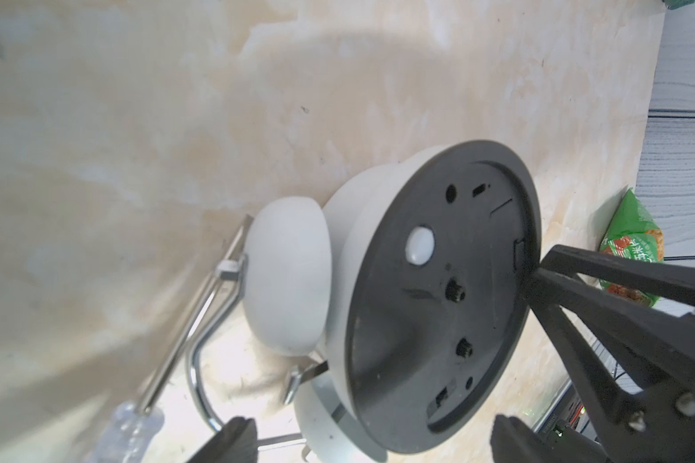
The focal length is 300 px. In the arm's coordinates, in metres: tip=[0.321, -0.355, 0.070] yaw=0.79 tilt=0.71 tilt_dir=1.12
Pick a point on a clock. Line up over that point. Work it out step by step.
Clock: pixel (436, 297)
Where the gripper would land: (364, 422)
Error right in the image ≈ 0.031 m
Error up in the image ≈ 0.032 m
Image right, in the arm's axes = (cos(yaw), sin(yaw)) = (cos(0.79), sin(0.79)) = (0.704, 0.710)
Image up, in the arm's axes = (-sin(yaw), cos(yaw)) = (-0.710, 0.704)
Move = error right × image right + error up × image up = 0.031 × (0.704, 0.710) + 0.032 × (-0.710, 0.704) = (-0.001, 0.045) m
Goal = tip + move = (0.321, -0.355) + (-0.001, 0.045) = (0.320, -0.310) m
Distance to move = √((-0.001)² + 0.045²) = 0.045 m
Lined up already (within 0.02 m)? 0.045 ≥ 0.02, so no
